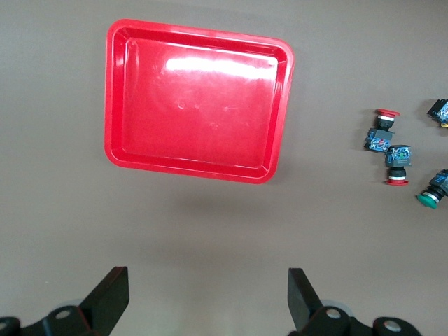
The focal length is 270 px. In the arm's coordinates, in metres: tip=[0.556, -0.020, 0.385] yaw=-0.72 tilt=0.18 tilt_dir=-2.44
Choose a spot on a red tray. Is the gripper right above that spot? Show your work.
Red tray: at (197, 97)
Spot straight below the gripper: (226, 150)
Offset right in the picture ≈ -0.054 m
Offset up in the picture ≈ 0.104 m
Picture right, in the arm's axes = (cos(yaw), sin(yaw)) = (cos(-0.72), sin(-0.72)) = (0.752, -0.659)
Picture up, in the arm's axes = (-sin(yaw), cos(yaw)) = (0.659, 0.752)
Move = offset right × picture right + offset up × picture up = -0.054 × (0.752, -0.659) + 0.104 × (0.659, 0.752) = (0.028, 0.114) m
Target = tip + move = (0.556, -0.020) + (0.028, 0.114) = (0.584, 0.094) m
Distance to move = √(0.028² + 0.114²) = 0.117 m
Lined up (within 0.02 m)? 0.117 ≥ 0.02, so no
